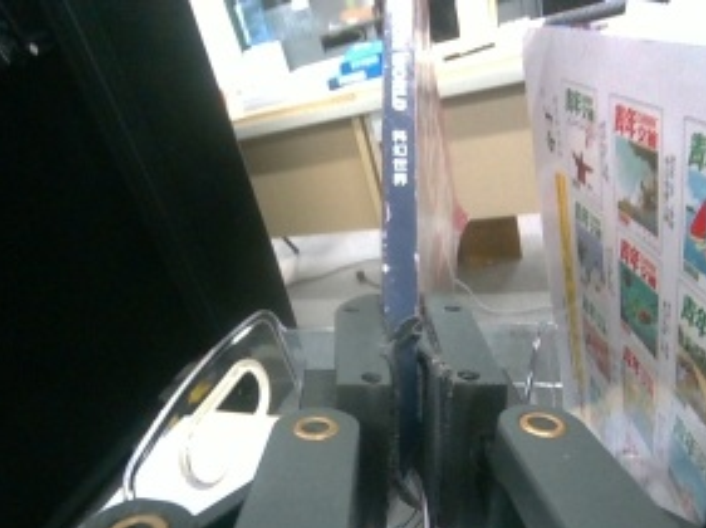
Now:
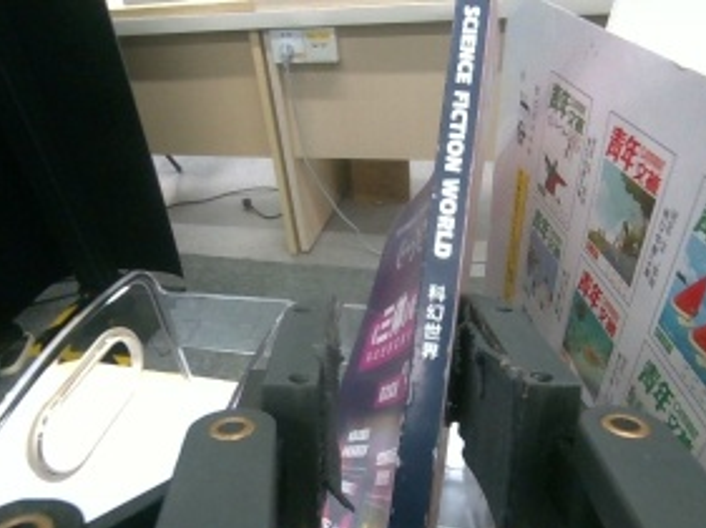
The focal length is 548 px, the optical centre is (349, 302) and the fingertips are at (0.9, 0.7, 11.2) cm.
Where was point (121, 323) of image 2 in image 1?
[249, 357]
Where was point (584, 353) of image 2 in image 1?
[638, 316]
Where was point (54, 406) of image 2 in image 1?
[197, 423]
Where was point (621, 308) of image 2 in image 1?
[656, 258]
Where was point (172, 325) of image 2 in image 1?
[297, 366]
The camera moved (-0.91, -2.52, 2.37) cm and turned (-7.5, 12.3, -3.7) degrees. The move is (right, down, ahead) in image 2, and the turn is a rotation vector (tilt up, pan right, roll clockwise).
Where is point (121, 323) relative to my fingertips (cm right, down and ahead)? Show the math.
Same point in image 1: (249, 357)
Lens distortion: small
With the camera's turn undone = (249, 357) rotated by (7.5, -12.3, 3.7) degrees = (120, 275)
Parallax in y = 275 - 323 = -48 px
Pixels from centre = 275 - 302 = -27 px
Depth = (focal length × move down - pixels from centre × move ahead) / parallax = (548 × (-2.52) - (-27) × 2.37) / (-48) = (-1380.96 - (-63.99)) / (-48) = -1316.97 / (-48) = 27.4 cm
Right of the camera = (x - centre x) × depth / focal length = (121 - 349) × 27.4 / 548 = -11.4 cm
Down from the camera = (y - centre y) × depth / focal length = (323 - 302) × 27.4 / 548 = 1.1 cm
From the fingertips = (right, down, depth) - fingertips = (-11.4, 1.1, 27.4) - (0.9, 0.7, 11.2) = (-12.3, 0.4, 16.2) cm
Between the fingers? no
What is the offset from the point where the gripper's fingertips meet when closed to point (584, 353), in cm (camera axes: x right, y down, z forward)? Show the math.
Same point in image 1: (638, 316)
Lens distortion: small
With the camera's turn undone = (638, 316) rotated by (7.5, -12.3, 3.7) degrees = (502, 259)
Parallax in y = 259 - 353 = -94 px
Pixels from centre = 259 - 302 = -43 px
Depth = (focal length × move down - pixels from centre × move ahead) / parallax = (548 × (-2.52) - (-43) × 2.37) / (-94) = (-1380.96 - (-101.91)) / (-94) = -1279.05 / (-94) = 13.6 cm
Right of the camera = (x - centre x) × depth / focal length = (584 - 349) × 13.6 / 548 = 5.8 cm
Down from the camera = (y - centre y) × depth / focal length = (353 - 302) × 13.6 / 548 = 1.3 cm
From the fingertips = (right, down, depth) - fingertips = (5.8, 1.3, 13.6) - (0.9, 0.7, 11.2) = (4.9, 0.6, 2.4) cm
Between the fingers? no
